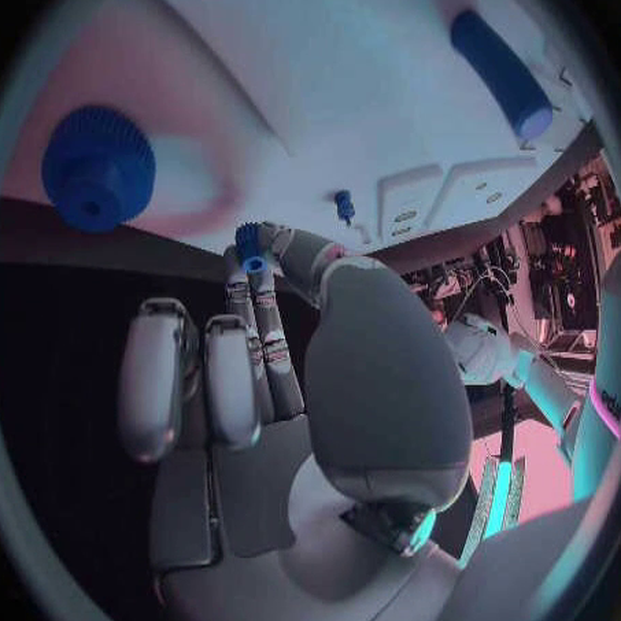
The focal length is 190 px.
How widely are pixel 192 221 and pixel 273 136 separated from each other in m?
0.081

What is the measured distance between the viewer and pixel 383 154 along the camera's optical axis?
0.097 meters

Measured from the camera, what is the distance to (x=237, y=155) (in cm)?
7.9

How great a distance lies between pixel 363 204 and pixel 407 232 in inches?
3.86

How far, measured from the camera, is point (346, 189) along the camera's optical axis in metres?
0.129

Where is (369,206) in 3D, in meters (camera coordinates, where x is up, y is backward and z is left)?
(0.077, -0.156, -0.055)

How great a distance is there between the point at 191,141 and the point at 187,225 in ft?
0.221

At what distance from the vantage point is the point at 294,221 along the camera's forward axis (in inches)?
6.11

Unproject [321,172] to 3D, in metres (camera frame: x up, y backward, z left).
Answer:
(0.072, -0.106, -0.007)

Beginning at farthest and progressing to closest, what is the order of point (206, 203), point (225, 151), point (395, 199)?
point (395, 199)
point (206, 203)
point (225, 151)

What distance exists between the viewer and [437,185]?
0.400ft

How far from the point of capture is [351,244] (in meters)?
0.236

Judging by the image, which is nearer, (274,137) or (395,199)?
(274,137)

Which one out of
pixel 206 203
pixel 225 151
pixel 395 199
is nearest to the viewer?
pixel 225 151

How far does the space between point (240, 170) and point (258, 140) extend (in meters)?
0.020

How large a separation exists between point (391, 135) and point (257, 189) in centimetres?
8.8

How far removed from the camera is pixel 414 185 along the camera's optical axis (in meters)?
0.120

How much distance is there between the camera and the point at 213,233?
13.8cm

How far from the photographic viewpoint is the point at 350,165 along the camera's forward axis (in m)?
0.104

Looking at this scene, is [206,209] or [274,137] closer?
[274,137]

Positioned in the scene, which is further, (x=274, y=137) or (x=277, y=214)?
(x=277, y=214)

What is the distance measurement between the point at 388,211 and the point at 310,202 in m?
0.076

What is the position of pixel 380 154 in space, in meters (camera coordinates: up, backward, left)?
(0.080, -0.097, -0.045)
